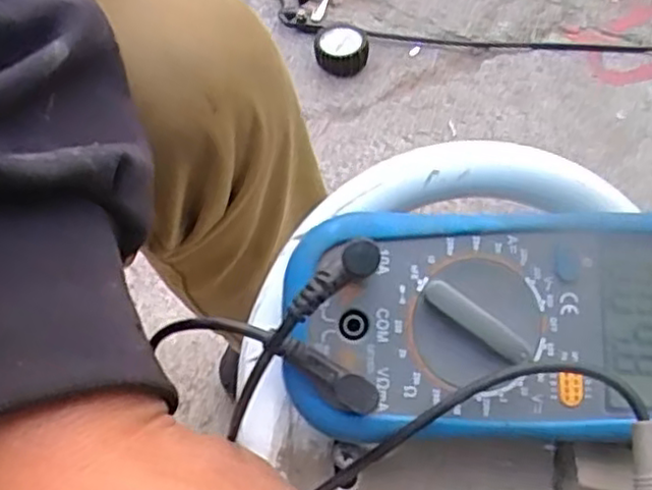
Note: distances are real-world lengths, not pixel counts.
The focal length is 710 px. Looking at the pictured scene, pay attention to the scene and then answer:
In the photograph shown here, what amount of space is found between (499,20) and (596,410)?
90.3 cm

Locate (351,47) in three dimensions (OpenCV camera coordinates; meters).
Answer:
(0.035, -0.268, 0.956)

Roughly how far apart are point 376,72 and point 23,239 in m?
0.798

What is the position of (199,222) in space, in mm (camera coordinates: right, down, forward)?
(-66, -12, 383)

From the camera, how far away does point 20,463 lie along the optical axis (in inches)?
7.48

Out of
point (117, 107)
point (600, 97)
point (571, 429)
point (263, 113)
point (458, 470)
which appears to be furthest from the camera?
point (600, 97)

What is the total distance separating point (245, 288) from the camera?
1.492ft

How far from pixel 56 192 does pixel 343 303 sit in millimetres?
96

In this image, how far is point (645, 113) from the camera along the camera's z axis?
92.4 centimetres

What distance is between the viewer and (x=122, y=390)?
0.686ft

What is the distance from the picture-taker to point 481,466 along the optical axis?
0.231 metres

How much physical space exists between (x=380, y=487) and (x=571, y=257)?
9.4 cm

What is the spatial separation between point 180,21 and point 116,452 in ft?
0.683

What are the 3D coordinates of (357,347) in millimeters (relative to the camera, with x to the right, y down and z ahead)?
(9, 30, 208)

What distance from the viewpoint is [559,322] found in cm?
21.2

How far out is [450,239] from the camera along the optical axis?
0.211 metres

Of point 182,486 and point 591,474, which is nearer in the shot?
point 182,486

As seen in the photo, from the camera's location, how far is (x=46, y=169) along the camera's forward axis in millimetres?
224

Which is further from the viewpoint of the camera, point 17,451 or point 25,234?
point 25,234

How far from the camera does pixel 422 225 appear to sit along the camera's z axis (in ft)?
0.693

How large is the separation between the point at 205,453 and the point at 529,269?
4.30 inches

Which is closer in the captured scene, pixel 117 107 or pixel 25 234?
pixel 25 234

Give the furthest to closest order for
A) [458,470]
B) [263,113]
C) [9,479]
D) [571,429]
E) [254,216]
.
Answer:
[254,216] → [263,113] → [458,470] → [571,429] → [9,479]
